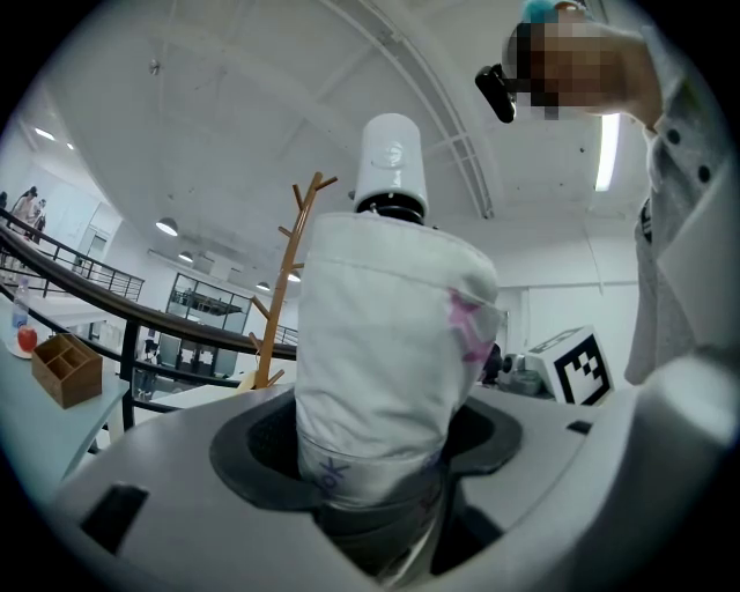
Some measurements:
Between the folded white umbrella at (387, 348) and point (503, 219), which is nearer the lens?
folded white umbrella at (387, 348)

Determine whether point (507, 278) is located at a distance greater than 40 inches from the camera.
Yep.

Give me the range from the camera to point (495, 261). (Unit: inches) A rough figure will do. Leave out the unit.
90

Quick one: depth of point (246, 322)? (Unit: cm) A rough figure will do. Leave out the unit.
596

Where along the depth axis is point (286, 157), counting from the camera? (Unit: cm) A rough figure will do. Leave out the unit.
218

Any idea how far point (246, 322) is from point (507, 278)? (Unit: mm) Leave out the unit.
7858

